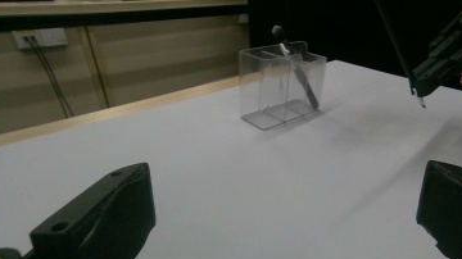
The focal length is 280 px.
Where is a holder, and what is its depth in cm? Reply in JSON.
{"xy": [281, 83], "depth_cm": 37.9}
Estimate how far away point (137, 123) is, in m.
0.408
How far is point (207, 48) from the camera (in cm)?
167.4
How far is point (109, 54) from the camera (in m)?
1.327
